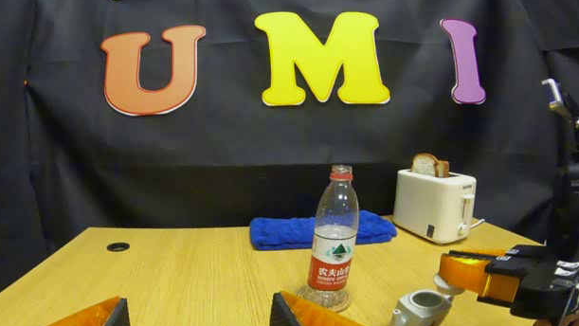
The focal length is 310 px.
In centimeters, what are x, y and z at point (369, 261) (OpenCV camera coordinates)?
(16.7, 21.2, 56.0)

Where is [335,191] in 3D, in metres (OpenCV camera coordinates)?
(0.062, 0.042, 0.395)

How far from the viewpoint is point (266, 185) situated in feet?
2.513

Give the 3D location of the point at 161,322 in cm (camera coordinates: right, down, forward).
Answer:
(-15.3, 23.9, 31.8)

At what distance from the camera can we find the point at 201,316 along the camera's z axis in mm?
350

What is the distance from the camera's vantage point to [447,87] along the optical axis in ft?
2.609

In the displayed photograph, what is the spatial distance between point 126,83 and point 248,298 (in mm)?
673

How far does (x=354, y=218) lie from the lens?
396 millimetres

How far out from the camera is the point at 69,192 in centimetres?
68.6

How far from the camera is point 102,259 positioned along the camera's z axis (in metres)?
0.488

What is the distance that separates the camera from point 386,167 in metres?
0.806

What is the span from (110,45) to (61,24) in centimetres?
21.6

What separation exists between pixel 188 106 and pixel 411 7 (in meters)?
0.779

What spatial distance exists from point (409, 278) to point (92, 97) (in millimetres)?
890

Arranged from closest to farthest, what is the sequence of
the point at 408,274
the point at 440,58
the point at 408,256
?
the point at 408,274
the point at 408,256
the point at 440,58

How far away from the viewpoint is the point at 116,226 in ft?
2.417

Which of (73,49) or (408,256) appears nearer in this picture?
(408,256)

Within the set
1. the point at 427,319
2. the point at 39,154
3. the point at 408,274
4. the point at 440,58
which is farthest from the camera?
the point at 440,58

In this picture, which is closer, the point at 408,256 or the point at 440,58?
the point at 408,256

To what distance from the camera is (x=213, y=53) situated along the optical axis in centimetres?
73.7

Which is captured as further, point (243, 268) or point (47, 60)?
point (47, 60)

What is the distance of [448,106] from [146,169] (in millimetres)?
881

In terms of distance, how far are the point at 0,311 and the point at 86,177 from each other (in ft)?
1.795
